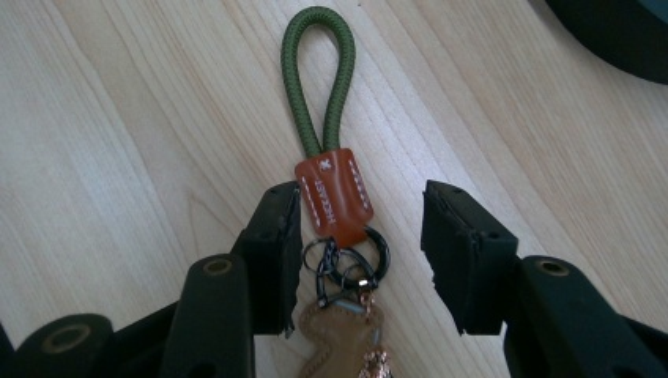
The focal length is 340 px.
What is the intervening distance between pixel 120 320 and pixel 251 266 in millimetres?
115

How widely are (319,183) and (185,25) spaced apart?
0.10m

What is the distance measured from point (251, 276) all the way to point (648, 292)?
0.560ft

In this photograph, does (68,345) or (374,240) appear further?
(374,240)

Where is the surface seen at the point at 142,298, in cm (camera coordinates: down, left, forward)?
(4.8, 8.4, 15.0)

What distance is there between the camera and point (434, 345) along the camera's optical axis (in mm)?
146

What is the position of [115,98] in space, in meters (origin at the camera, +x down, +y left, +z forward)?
(-0.041, 0.099, 0.155)

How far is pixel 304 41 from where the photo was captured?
0.15 m

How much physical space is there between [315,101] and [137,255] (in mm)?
105

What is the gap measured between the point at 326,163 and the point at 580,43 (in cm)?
12.7

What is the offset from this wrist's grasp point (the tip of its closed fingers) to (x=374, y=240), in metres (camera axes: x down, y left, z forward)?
(0.015, -0.008, 0.030)

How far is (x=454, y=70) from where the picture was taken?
0.502ft

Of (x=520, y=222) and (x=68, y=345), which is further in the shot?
(x=520, y=222)

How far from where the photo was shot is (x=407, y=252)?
14.8 centimetres

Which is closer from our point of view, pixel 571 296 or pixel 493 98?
pixel 571 296

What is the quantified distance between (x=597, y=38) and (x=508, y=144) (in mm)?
58

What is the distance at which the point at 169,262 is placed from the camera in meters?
0.15

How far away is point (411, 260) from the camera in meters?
0.15

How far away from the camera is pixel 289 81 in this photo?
0.15 metres

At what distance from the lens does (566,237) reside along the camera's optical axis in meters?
0.15

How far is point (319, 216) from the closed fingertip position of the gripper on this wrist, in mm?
32

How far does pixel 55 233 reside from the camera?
152mm

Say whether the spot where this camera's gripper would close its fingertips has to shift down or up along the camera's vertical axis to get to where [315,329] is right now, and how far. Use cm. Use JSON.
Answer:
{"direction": "down", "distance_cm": 5.3}

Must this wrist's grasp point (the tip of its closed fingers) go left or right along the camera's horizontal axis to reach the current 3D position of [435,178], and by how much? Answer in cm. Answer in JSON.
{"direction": "right", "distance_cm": 3.6}

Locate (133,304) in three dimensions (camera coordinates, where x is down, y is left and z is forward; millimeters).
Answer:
(51, 88, 149)
